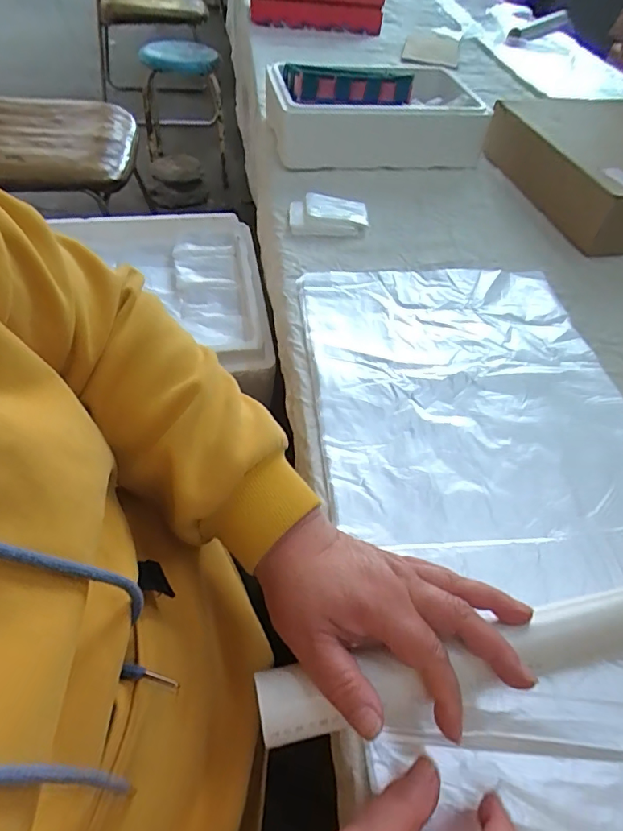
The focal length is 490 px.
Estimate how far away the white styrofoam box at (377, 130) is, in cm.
83.3
